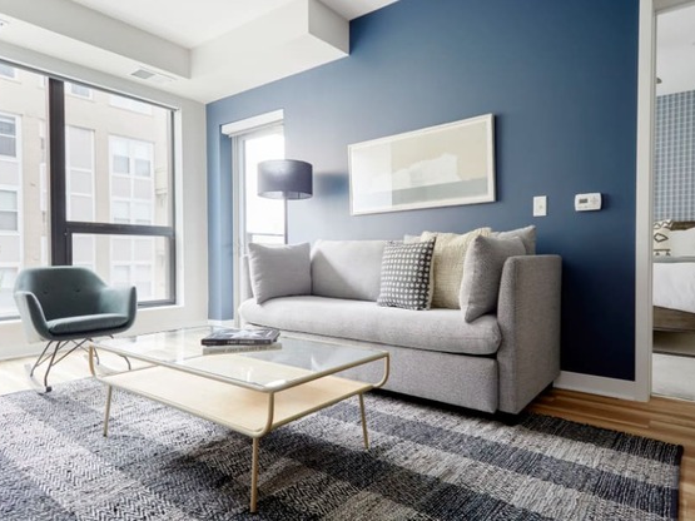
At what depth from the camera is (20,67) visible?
3483mm

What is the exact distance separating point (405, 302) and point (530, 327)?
0.67 metres

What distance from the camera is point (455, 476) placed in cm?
145

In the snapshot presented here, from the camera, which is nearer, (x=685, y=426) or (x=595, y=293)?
(x=685, y=426)

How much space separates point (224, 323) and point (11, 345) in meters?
1.76

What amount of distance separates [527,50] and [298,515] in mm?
2720

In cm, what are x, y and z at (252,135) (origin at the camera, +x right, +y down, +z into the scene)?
(-101, -133, 458)

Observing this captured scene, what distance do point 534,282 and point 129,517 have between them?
1.82 metres

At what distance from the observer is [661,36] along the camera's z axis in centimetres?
357

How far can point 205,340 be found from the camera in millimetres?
1819

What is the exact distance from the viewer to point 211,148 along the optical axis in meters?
4.68

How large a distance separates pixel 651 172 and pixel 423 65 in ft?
5.45

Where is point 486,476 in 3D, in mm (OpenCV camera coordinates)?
(482, 748, 1438)

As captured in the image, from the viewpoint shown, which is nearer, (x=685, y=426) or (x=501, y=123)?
(x=685, y=426)

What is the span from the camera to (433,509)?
1261mm

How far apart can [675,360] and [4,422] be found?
13.3ft

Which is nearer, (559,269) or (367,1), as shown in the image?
(559,269)

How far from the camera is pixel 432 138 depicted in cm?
297

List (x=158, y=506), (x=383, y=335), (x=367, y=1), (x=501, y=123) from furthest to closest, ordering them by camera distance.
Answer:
(x=367, y=1) > (x=501, y=123) > (x=383, y=335) > (x=158, y=506)

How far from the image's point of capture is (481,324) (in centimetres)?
187

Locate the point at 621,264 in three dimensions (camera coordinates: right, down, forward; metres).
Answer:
(1.50, 0.02, 2.24)

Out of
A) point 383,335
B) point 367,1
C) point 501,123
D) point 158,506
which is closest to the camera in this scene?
point 158,506

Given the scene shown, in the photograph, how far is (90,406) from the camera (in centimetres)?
227
